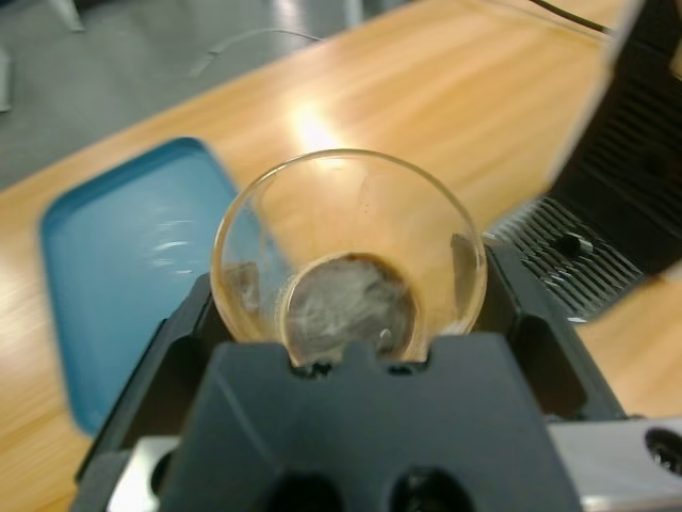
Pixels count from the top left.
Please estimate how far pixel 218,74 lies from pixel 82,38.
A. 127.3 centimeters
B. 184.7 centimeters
A.
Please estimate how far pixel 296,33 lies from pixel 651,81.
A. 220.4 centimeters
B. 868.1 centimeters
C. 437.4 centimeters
A.
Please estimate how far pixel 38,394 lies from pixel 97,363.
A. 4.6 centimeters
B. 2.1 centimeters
A.
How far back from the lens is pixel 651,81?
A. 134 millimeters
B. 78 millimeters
A.
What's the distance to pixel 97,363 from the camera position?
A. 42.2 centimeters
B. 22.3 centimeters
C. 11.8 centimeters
B.
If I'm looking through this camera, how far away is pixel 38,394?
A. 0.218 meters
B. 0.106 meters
A.
